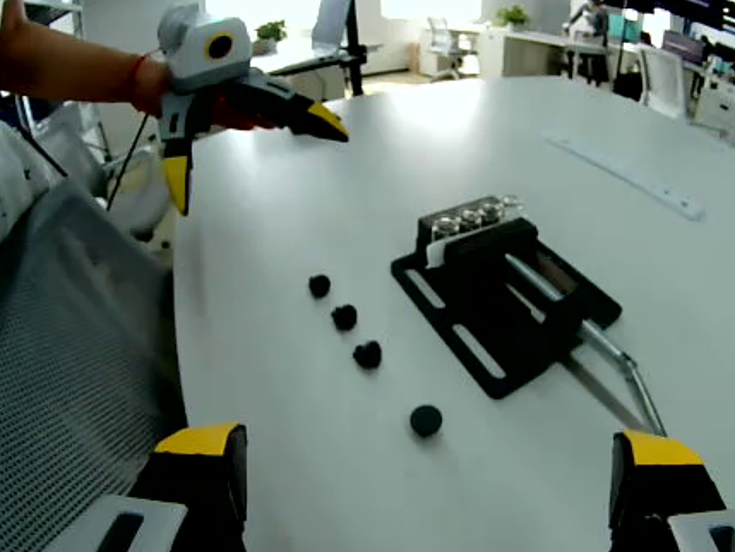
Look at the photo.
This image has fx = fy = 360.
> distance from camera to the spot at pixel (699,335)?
roughly 20.7 cm
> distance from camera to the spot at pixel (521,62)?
roughly 330.2 cm
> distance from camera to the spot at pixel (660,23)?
roughly 258.8 cm
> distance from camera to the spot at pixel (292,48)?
roughly 248.1 cm
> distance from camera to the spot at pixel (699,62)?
roughly 145.8 cm
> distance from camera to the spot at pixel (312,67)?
roughly 76.3 cm
